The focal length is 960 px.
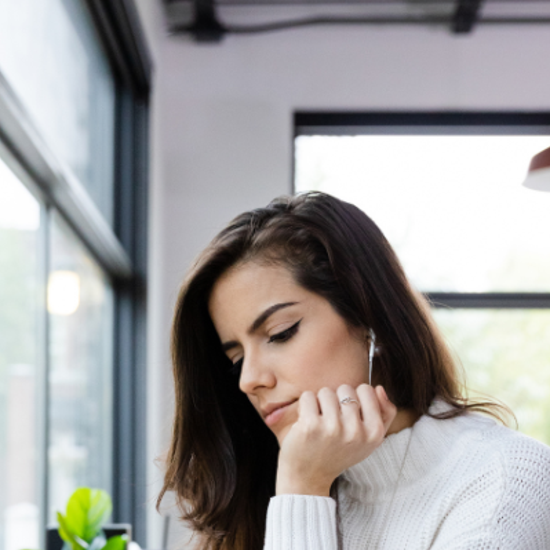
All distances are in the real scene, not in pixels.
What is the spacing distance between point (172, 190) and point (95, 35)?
3.40 feet

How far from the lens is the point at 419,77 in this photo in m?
4.22

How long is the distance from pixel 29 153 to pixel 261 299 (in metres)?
1.22

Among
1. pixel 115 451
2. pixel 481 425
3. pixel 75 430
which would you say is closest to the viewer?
pixel 481 425

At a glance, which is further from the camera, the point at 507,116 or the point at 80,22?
the point at 507,116

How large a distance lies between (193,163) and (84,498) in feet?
8.39

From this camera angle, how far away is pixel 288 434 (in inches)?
47.0

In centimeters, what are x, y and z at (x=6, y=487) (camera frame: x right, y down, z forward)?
(-61, 48, 216)

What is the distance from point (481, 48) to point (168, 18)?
1373 mm

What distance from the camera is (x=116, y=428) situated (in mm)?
3687

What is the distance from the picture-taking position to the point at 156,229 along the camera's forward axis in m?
4.01

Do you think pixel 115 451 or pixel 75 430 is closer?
pixel 75 430

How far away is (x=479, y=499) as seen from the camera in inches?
42.9

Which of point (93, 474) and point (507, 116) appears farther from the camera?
point (507, 116)

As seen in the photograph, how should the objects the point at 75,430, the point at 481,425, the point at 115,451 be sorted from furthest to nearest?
the point at 115,451, the point at 75,430, the point at 481,425

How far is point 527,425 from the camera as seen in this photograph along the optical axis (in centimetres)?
422

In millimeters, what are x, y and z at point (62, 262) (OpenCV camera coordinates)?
(-621, -36, 2808)

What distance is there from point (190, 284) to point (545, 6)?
334 centimetres

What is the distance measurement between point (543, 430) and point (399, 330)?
318 centimetres

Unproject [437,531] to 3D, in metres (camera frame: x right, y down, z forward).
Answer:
(0.19, 0.31, 1.15)

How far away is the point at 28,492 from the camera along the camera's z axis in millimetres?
2350

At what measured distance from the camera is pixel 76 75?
9.76ft

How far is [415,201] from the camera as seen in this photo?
4310mm
